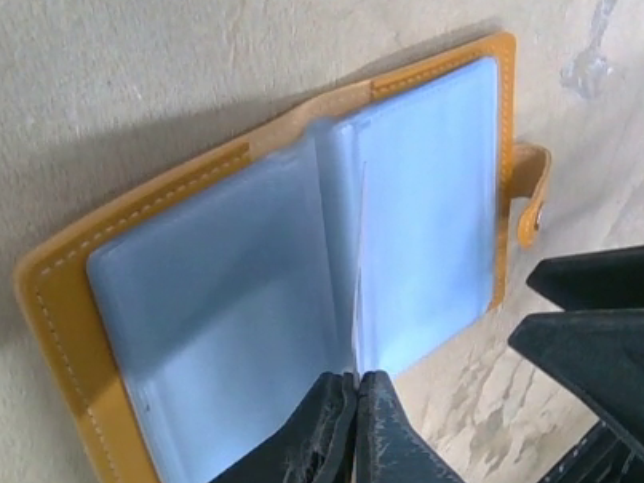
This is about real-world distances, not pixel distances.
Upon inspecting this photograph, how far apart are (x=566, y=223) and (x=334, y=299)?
0.462ft

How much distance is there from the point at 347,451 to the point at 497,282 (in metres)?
0.161

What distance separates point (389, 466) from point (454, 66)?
13.8 cm

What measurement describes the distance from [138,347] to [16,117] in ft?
0.175

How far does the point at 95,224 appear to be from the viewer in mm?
145

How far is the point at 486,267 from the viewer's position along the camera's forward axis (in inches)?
9.35

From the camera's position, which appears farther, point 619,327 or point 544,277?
point 544,277

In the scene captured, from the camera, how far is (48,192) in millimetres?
141

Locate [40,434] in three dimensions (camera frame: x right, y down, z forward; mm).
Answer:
(-63, 43, 160)

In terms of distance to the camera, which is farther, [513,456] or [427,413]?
[513,456]

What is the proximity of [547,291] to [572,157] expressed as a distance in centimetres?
6.1

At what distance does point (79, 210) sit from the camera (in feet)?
0.480

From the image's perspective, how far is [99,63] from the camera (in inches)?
5.43

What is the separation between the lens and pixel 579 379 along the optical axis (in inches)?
8.11

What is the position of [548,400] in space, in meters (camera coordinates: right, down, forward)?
(0.120, 0.084, 0.350)

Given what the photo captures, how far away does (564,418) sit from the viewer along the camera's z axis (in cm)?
37.7

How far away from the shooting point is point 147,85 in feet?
0.479

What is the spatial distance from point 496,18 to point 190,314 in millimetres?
128

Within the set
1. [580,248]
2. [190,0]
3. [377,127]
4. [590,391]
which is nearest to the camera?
[190,0]

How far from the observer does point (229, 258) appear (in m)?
0.163

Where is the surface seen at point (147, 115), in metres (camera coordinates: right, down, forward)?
(-0.036, -0.026, 0.148)

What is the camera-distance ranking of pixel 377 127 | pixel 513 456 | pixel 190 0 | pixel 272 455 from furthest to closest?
pixel 513 456 → pixel 377 127 → pixel 190 0 → pixel 272 455

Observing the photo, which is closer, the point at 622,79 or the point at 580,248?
the point at 622,79
